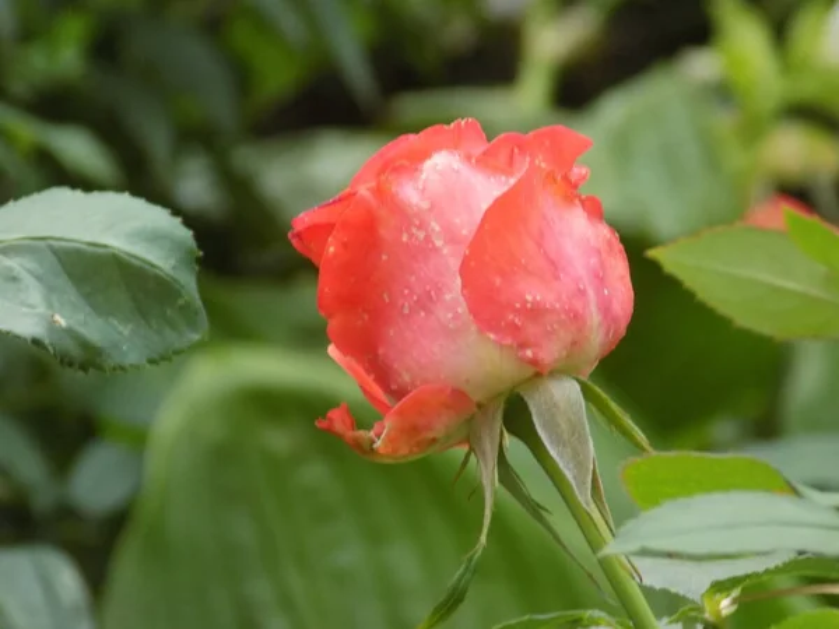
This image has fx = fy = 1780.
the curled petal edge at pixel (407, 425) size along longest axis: 23 millimetres
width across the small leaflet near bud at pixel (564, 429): 7 millimetres
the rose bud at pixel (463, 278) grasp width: 44 millimetres
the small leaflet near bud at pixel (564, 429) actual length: 20 millimetres
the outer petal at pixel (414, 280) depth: 258 millimetres
